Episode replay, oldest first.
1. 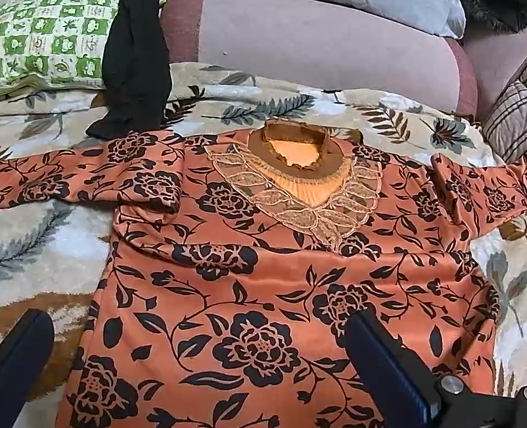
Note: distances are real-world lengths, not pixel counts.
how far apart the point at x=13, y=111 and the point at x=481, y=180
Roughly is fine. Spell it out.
eighty-nine centimetres
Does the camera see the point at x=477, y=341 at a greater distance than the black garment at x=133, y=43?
nope
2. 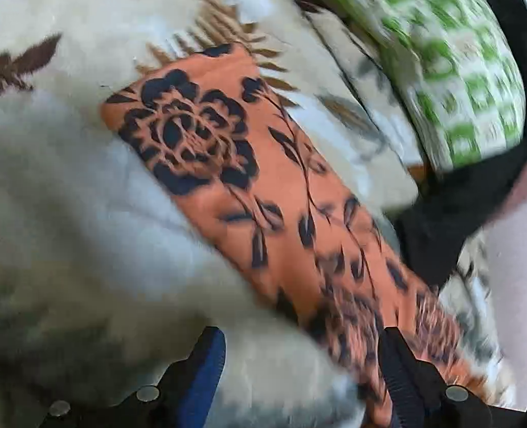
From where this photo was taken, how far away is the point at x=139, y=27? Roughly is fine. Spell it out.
fifteen centimetres
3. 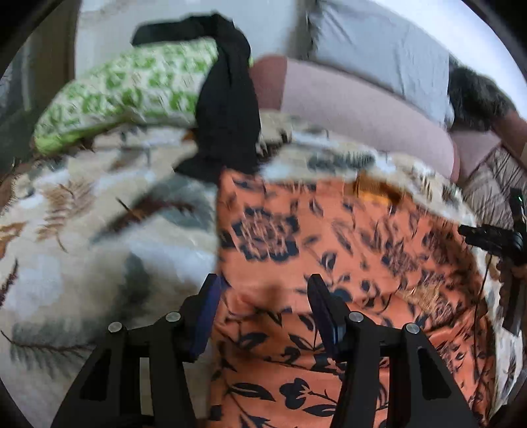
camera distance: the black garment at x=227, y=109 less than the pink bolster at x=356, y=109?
yep
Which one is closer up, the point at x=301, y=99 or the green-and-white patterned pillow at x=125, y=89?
the green-and-white patterned pillow at x=125, y=89
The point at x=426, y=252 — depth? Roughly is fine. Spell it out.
twenty-three centimetres
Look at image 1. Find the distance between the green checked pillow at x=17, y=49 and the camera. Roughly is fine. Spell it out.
forty-one centimetres
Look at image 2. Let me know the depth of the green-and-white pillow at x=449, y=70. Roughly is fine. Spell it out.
twenty-five centimetres
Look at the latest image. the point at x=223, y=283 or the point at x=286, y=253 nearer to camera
the point at x=223, y=283
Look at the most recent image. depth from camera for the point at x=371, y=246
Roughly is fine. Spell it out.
twenty-one centimetres
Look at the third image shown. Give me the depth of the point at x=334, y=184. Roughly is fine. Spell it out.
twenty-nine centimetres
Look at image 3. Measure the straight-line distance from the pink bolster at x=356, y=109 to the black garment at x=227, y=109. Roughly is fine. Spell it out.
thirty-three centimetres
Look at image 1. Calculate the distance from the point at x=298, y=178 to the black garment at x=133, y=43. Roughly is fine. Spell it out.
thirty-five centimetres
